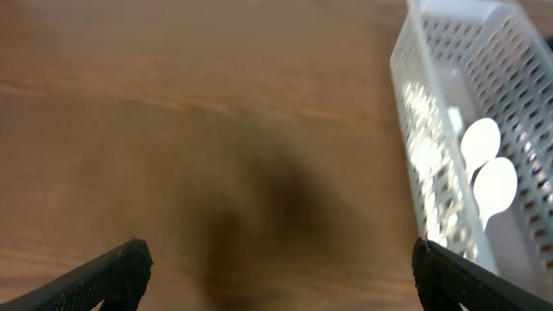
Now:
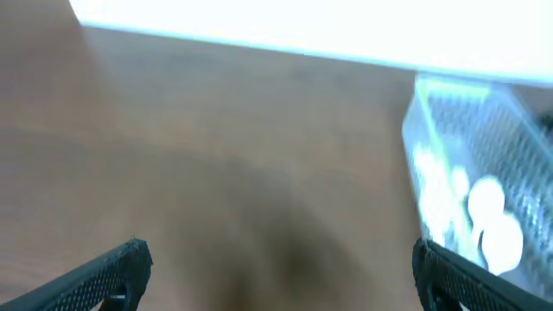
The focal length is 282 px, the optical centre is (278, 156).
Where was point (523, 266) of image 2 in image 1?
[514, 207]
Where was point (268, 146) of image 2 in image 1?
[235, 88]
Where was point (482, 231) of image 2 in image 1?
[476, 169]
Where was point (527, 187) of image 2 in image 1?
[529, 121]
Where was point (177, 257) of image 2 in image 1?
[134, 227]
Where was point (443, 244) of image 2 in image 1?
[433, 192]
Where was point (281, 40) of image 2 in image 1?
out of view
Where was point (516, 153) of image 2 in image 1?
[521, 81]
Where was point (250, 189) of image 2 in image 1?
[215, 142]
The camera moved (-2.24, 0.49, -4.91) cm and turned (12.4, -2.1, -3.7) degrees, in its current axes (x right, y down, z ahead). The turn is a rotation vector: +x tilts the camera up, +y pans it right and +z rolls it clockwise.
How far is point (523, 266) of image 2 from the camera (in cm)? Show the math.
Match in image 1: (514, 207)
Lens distortion: small
Corrected for the turn = (514, 207) rotated by (-12.4, 2.1, 3.7) degrees = (545, 294)
Shift in y = 294 − 266 = 28 px
Pixels from centre = 294 − 156 = 138 px
Depth = (focal length × move down − pixels from centre × move ahead) ÷ shift = (282 × 0.49 − 138 × (-4.91)) ÷ 28 = (138.18 − (-677.58)) ÷ 28 = 815.76 ÷ 28 = 29.1 cm
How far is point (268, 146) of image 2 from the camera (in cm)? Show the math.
Match in image 1: (235, 88)
Lens distortion: small
Corrected for the turn = (235, 88) rotated by (-12.4, 2.1, 3.7) degrees = (249, 148)
Shift in x = 249 − 268 = -19 px
Pixels from centre = 249 − 278 = -29 px
Depth = (focal length × move right − pixels from centre × move ahead) ÷ shift = (282 × (-2.24) − (-29) × (-4.91)) ÷ (-19) = (-631.68 − 142.39) ÷ (-19) = -774.07 ÷ (-19) = 40.7 cm
